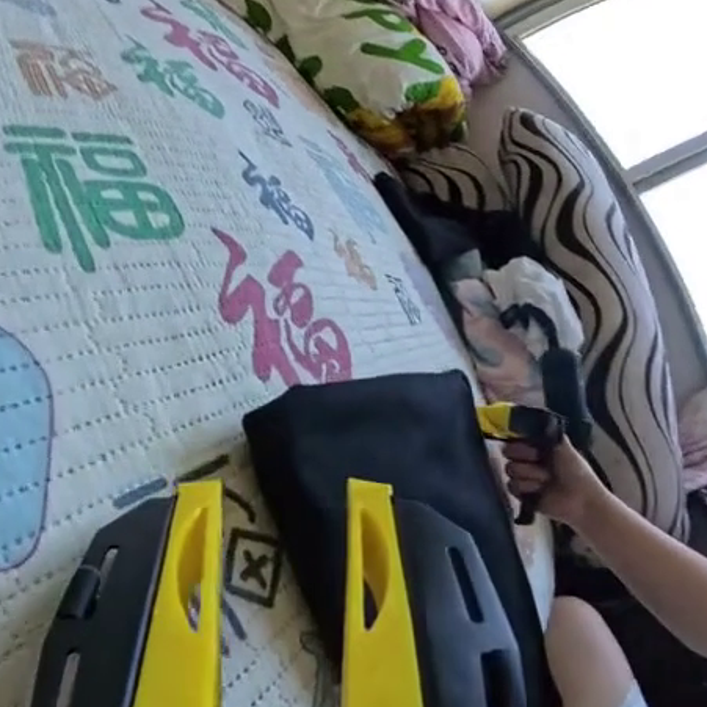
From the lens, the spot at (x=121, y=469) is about 13.5 cm away.
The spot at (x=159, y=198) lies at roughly 23.0 cm from the camera.
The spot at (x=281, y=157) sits 42.5 cm from the camera.
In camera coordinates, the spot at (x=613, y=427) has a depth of 68.5 cm.
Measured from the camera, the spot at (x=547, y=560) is 58.8 cm away.
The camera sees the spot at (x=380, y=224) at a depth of 59.8 cm.
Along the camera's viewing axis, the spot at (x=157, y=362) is 17.4 cm out.
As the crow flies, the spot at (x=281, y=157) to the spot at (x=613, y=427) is 64.6 cm.
